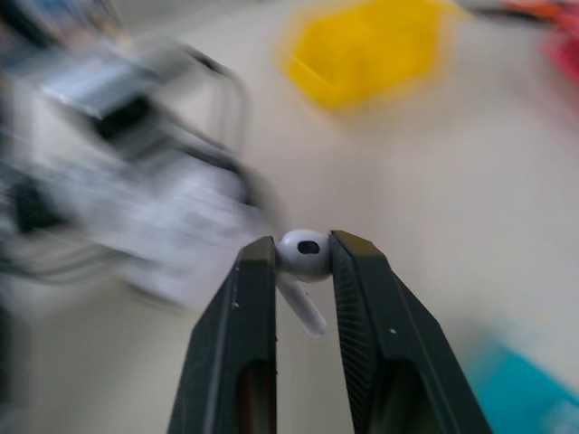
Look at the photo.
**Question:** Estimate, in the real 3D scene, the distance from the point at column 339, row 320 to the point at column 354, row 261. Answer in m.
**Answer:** 0.016

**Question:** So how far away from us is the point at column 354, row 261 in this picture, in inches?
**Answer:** 3.0

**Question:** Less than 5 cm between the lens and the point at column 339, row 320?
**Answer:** no

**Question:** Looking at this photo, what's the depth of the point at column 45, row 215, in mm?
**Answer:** 253

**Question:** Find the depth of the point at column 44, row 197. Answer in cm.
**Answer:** 25.2

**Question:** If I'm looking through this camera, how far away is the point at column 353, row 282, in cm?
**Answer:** 7.3

